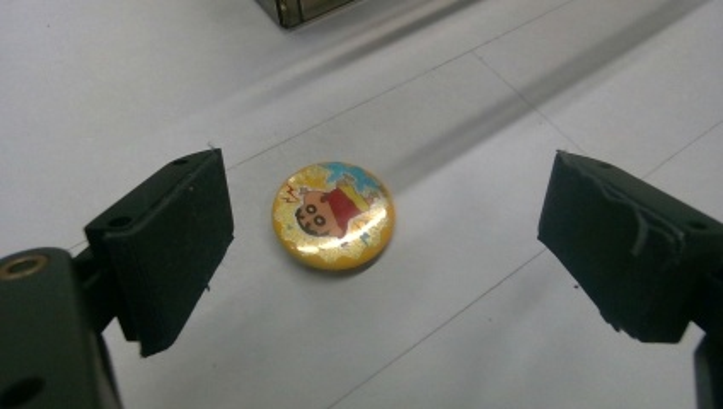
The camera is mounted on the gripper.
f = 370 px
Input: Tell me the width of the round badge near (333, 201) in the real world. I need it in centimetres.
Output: 4.3 centimetres
